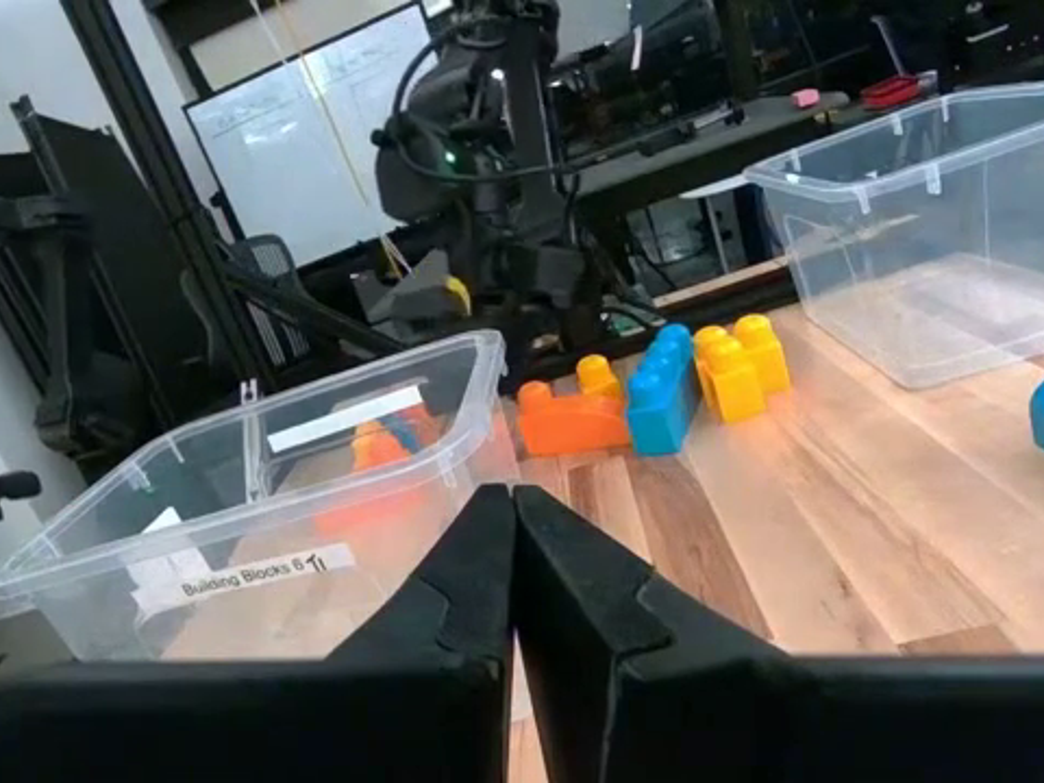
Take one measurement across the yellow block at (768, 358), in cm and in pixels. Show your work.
Actual span ≈ 6.5 cm
Edges: (744, 316), (786, 390)
Span in the image = sqrt((786 - 744)^2 + (390 - 316)^2) = 85 px
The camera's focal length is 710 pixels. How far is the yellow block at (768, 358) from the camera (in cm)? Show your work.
Depth = focal length * actual span / span in the image = 710 * 6.5 / 85 = 54.3 cm
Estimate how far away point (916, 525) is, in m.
0.359
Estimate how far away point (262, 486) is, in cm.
47.7
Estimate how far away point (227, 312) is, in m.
0.772
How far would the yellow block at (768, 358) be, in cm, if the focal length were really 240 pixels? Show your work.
Depth = focal length * actual span / span in the image = 240 * 6.5 / 85 = 18.4 cm
